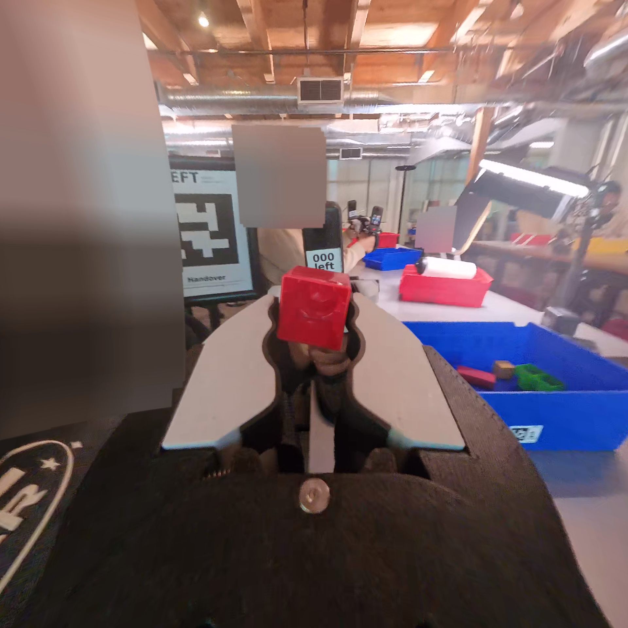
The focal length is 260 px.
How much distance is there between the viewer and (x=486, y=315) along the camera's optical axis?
0.84 metres

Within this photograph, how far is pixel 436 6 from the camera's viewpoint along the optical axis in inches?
128.78

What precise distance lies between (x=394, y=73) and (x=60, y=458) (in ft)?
19.47

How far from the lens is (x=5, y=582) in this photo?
0.513ft

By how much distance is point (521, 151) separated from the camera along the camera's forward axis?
400.1 centimetres

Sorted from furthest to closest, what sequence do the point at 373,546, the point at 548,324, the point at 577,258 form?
the point at 577,258
the point at 548,324
the point at 373,546

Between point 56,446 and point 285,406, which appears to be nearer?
point 56,446

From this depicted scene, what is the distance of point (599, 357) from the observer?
1.235ft

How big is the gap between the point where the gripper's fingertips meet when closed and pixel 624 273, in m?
2.29

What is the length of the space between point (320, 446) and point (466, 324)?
346 millimetres

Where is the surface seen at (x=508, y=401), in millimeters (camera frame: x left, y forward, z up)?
(-226, 306, -102)

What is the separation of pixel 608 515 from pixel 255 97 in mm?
5236

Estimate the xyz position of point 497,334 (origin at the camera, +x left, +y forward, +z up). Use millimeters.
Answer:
(-344, 496, -38)

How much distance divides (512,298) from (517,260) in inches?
20.81

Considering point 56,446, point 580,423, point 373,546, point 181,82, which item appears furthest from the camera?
point 181,82

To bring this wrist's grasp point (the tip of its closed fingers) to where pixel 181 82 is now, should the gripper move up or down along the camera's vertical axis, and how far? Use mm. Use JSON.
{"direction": "up", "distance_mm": 3685}

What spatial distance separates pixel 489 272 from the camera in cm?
420.5

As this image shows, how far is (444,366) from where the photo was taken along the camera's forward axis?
8.5cm

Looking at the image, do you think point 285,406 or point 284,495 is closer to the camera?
point 284,495

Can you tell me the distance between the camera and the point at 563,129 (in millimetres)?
4455

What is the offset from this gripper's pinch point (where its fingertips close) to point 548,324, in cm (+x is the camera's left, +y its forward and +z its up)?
(-59.8, 52.7, -3.6)

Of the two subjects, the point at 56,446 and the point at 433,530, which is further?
the point at 56,446

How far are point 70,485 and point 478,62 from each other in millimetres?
6075

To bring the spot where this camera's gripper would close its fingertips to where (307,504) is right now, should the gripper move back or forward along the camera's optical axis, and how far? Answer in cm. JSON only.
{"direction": "back", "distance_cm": 9.3}

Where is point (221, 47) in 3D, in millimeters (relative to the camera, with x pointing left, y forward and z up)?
(1371, 3894, 3933)

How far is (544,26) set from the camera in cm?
337.6
